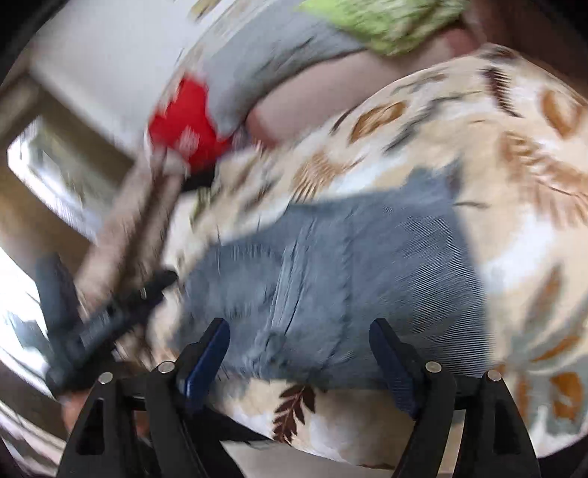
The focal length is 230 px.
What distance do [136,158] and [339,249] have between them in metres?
1.464

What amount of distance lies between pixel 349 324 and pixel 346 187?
0.194 meters

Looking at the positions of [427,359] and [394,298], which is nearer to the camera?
[427,359]

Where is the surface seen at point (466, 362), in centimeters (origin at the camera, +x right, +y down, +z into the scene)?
(10.3, 7.1, 9.4)

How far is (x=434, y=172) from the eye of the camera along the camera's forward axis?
0.659 ft

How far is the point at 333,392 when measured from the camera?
151 millimetres

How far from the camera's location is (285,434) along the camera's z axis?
157 mm

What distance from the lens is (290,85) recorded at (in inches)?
22.90

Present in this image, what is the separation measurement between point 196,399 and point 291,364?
0.131 metres

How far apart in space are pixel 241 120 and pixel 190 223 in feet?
1.298

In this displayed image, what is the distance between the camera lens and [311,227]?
0.275 metres

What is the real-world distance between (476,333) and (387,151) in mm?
259

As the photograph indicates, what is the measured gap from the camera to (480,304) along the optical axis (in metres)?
0.107

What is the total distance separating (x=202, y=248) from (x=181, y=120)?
0.509 m

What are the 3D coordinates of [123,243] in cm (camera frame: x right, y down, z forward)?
(-47.0, 0.2, 51.2)

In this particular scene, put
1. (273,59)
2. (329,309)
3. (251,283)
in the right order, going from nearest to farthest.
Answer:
(329,309) → (251,283) → (273,59)

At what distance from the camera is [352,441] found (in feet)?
0.389

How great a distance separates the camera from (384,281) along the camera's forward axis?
0.175 meters

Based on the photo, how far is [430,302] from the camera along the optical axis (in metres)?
0.135

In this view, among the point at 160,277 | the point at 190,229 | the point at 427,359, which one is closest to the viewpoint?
the point at 427,359

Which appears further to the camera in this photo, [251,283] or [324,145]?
[324,145]

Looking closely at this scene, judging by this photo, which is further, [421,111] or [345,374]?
[421,111]

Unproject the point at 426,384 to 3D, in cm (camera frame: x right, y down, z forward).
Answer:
(4.7, 5.0, 5.9)
